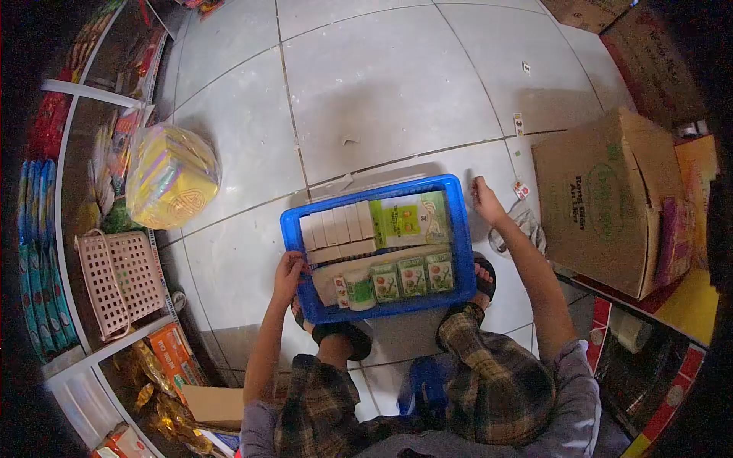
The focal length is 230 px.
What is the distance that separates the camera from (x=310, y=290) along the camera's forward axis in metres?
0.51

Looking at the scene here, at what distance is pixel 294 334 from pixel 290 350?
5.7 cm

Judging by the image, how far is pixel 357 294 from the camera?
49.4 cm

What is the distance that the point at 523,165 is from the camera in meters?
0.47

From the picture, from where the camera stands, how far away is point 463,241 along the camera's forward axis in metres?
0.44

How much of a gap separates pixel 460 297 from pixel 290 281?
13.79 inches

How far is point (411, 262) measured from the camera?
0.48 metres

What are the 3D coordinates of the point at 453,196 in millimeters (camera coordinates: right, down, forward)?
(160, -70, 429)

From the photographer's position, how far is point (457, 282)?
0.46 metres

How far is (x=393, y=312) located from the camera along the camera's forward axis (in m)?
0.50

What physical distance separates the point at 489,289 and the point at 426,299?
154 millimetres

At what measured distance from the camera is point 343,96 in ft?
1.67

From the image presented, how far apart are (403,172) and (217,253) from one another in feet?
1.89

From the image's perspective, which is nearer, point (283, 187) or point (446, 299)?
point (446, 299)

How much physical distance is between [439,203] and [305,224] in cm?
28.5

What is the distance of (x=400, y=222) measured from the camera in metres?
0.49

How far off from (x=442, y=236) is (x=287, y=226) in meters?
0.32

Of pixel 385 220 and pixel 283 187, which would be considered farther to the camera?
pixel 283 187

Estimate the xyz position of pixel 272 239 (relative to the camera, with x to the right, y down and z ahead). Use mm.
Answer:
(-254, 19, 573)

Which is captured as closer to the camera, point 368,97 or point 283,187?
point 368,97

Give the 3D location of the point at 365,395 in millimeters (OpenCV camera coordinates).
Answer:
(-15, 496, 588)
